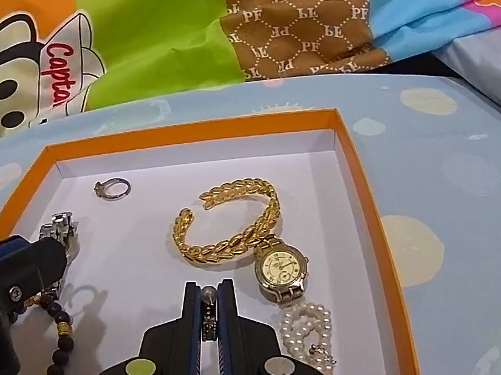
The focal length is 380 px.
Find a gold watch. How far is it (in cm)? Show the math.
Position in the image: (280, 264)
Edge pixels: (281, 239), (281, 305)
Span in pixels = 305 - 239 = 66 px
Real span ≈ 2.9 cm
Distance = focal length × real span / span in pixels = 380 × 2.9 / 66 = 16.7 cm
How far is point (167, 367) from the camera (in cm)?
7.9
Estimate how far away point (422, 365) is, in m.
0.123
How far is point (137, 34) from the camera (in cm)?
33.7
